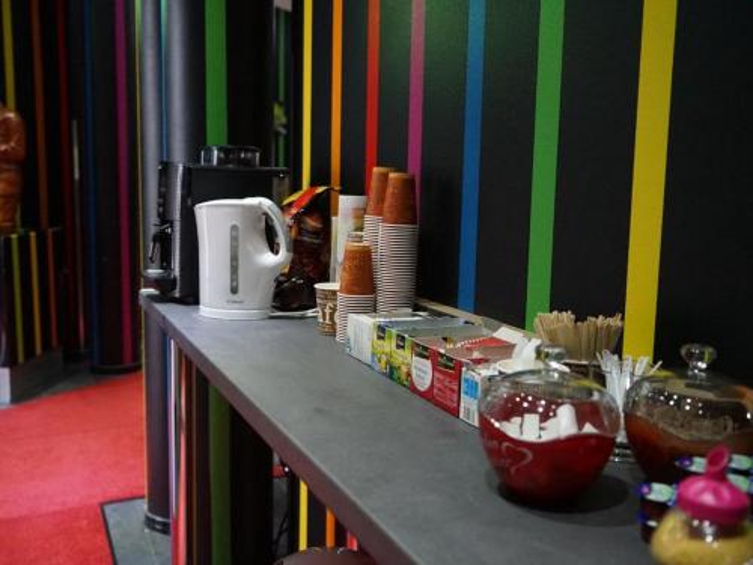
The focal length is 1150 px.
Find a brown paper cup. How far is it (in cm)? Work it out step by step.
Location: (399, 199)
Endpoints: (398, 223), (401, 174)
Apparent span = sqrt((401 - 398)**2 + (223 - 174)**2) = 49 px
Physical span ~ 8.5 cm
Distance = focal length * physical span / apparent span = 1150 * 8.5 / 49 = 199.5 cm
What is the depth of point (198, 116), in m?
2.68
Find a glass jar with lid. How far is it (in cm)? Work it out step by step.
Location: (547, 430)
Endpoints: (539, 348), (562, 500)
Apparent span = sqrt((562 - 539)**2 + (500 - 348)**2) = 154 px
Physical span ~ 17.6 cm
Distance = focal length * physical span / apparent span = 1150 * 17.6 / 154 = 131.4 cm
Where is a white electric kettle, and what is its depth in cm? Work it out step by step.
Location: (238, 256)
Endpoints: (235, 318), (243, 199)
Apparent span = sqrt((243 - 235)**2 + (318 - 199)**2) = 119 px
Physical span ~ 22.8 cm
Distance = focal length * physical span / apparent span = 1150 * 22.8 / 119 = 220.3 cm
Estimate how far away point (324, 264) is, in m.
2.37
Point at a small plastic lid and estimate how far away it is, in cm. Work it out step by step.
Location: (714, 493)
Endpoints: (707, 455), (722, 525)
Apparent span = sqrt((722 - 707)**2 + (525 - 455)**2) = 72 px
Physical span ~ 7.0 cm
Distance = focal length * physical span / apparent span = 1150 * 7.0 / 72 = 111.8 cm
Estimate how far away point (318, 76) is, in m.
2.60
